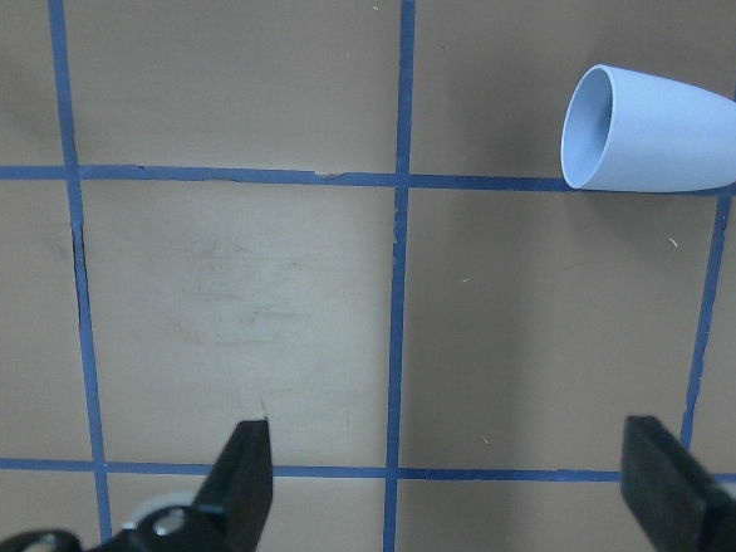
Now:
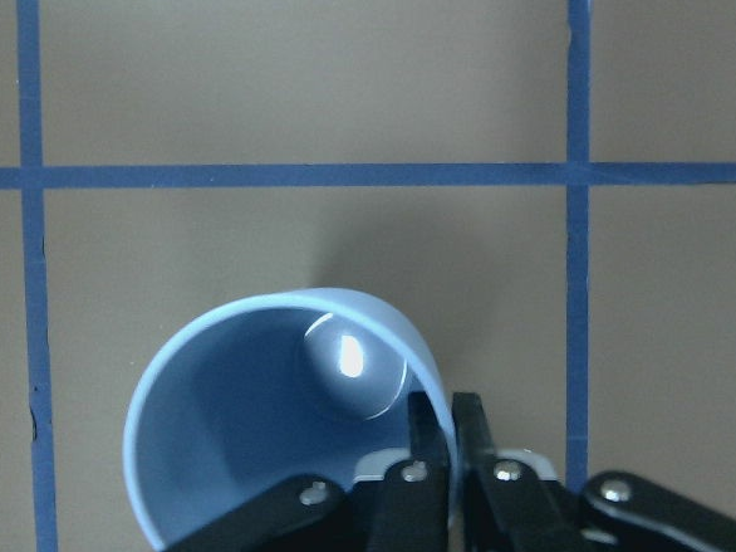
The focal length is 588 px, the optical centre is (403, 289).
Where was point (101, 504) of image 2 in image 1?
[95, 38]
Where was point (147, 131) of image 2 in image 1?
out of view
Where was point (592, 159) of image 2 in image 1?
out of view
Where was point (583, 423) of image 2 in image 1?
out of view
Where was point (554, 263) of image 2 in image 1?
out of view
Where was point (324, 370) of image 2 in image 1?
out of view
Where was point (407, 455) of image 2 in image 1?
on the gripper
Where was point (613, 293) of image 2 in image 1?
out of view
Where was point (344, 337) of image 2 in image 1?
out of view
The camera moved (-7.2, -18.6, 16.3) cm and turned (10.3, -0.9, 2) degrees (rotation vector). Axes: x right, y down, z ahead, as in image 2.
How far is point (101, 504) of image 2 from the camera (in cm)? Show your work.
Same point in image 1: (95, 38)
Lens distortion: small
Corrected for the turn = (95, 38) rotated by (-10.3, 0.9, -2) degrees = (117, 166)
Parallax in y = 166 - 504 = -338 px
Pixels from centre = 166 - 289 = -123 px
Depth = (focal length * move down - pixels from centre * move ahead) / parallax = (588 * (-18.6) - (-123) * 16.3) / (-338) = (-10936.8 - (-2004.9)) / (-338) = -8931.9 / (-338) = 26.4 cm
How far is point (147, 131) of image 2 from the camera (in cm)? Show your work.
Same point in image 1: out of view, so can't triangulate
Depth by eye: about 25.0 cm
